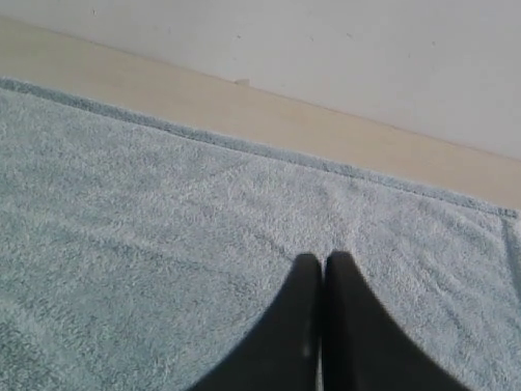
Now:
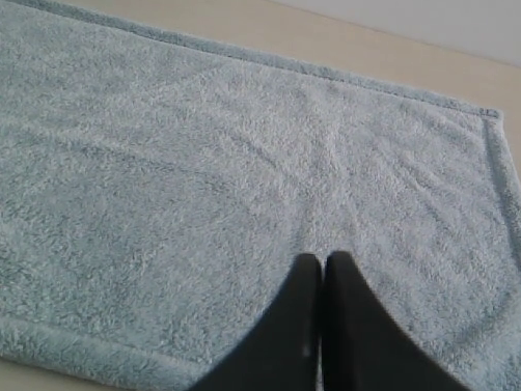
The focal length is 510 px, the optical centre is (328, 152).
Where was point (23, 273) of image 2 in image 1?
[50, 376]
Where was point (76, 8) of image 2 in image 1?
[116, 108]
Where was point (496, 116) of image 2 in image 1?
[515, 216]
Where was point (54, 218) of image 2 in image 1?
[83, 318]
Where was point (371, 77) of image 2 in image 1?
[390, 174]
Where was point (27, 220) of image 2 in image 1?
[58, 320]
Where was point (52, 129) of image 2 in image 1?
[87, 226]
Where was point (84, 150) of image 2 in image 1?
[115, 249]
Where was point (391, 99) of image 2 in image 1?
[411, 197]
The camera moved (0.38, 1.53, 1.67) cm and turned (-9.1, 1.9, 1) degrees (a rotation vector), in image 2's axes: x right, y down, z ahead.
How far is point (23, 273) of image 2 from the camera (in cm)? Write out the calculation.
Match in image 1: (50, 376)
Lens distortion: small
With the camera's turn undone = (50, 376) rotated by (9.1, -1.9, -1) degrees = (47, 293)
Parallax in x = 47 - 23 = 24 px
Pixels from centre = 47 - 328 = -281 px
Depth = (focal length × move right - pixels from centre × move ahead) / parallax = (510 × 0.38 - (-281) × 1.67) / 24 = (193.8 - (-469.27)) / 24 = 663.07 / 24 = 27.6 cm
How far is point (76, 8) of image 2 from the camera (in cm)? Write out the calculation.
Match in image 1: (116, 108)
Lens distortion: small
With the camera's turn undone = (116, 108) rotated by (9.1, -1.9, -1) degrees = (88, 27)
Parallax in y = 27 - 8 = 19 px
Pixels from centre = 27 - 152 = -125 px
Depth = (focal length × move down - pixels from centre × move ahead) / parallax = (510 × 1.53 - (-125) × 1.67) / 19 = (780.3 - (-208.75)) / 19 = 989.05 / 19 = 52.1 cm
